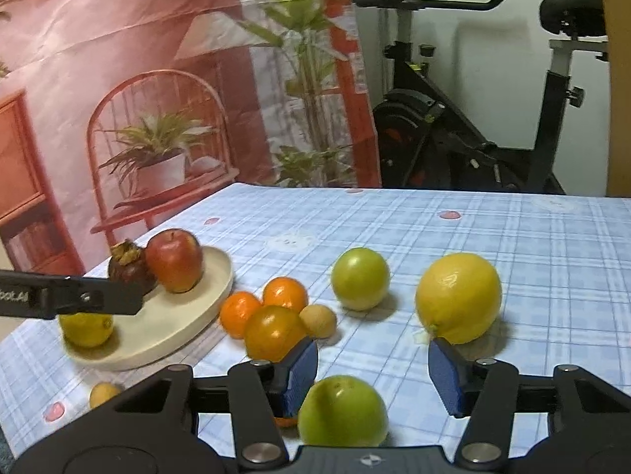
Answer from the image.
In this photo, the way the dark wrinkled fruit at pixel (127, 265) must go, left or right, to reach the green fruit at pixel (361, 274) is right.
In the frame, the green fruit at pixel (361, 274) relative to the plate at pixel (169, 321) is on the right.
